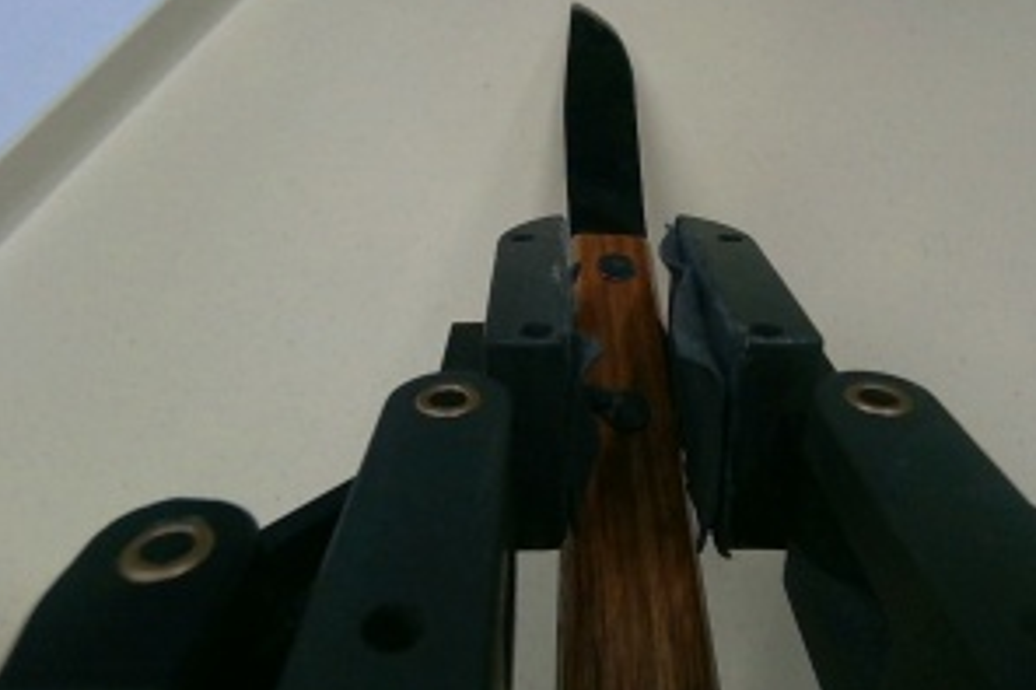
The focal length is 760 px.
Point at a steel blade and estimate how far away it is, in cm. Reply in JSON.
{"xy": [603, 173], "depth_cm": 15.7}
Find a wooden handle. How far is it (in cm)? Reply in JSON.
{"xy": [638, 688], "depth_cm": 7.7}
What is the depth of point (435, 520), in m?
0.061
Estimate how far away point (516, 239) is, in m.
0.106
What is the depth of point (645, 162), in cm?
16.9
